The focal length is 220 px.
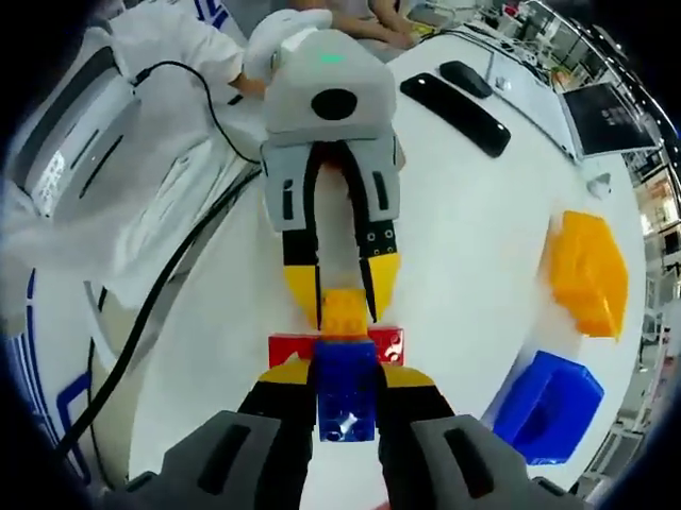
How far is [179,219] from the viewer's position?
0.940 ft

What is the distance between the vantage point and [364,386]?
10.1 centimetres

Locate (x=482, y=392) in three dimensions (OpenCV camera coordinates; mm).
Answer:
(146, 145, 173)

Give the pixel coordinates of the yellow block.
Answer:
(344, 311)

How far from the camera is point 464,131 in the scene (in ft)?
0.76

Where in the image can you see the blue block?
[345,401]

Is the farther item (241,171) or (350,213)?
(241,171)

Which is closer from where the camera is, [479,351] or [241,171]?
[479,351]

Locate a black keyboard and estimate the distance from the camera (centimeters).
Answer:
(468, 112), 23.4 centimeters

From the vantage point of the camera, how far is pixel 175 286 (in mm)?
290

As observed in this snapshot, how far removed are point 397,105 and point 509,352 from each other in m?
0.33

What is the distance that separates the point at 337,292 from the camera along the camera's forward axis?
150 mm

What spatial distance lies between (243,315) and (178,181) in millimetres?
267

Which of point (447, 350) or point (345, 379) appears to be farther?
point (447, 350)

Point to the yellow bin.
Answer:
(583,271)

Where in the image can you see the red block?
(285,347)

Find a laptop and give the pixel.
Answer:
(612, 117)

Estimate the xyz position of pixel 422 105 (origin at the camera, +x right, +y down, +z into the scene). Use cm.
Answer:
(10.6, -20.8, 24.4)

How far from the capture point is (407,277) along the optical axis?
0.20m

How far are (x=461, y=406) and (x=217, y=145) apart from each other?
527mm

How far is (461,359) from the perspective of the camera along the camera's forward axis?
182mm

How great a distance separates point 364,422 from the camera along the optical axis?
0.10 m

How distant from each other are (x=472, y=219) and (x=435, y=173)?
0.06m
